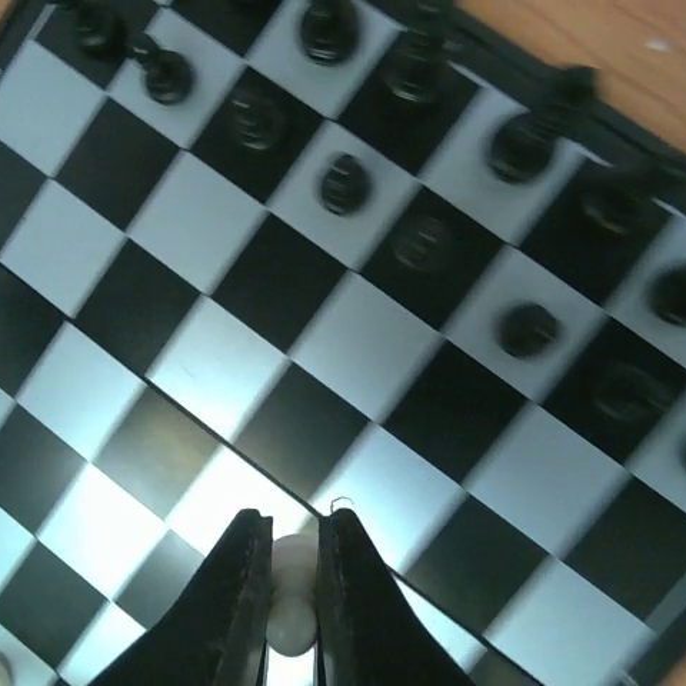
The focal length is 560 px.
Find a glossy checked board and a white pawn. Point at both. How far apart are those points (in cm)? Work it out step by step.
Glossy checked board: pixel (116, 339), depth ~ 17.3 cm
White pawn: pixel (295, 558), depth ~ 9.2 cm
Offset in the image plane ~ 6.6 cm
Depth offset = 17.3 - 9.2 = 8.1 cm
Total distance = sqrt(offset in the image plane**2 + depth offset**2) = sqrt(6.6**2 + 8.1**2) = 10.4 cm
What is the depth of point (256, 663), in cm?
8.1
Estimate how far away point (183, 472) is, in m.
0.171
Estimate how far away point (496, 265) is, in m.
0.157
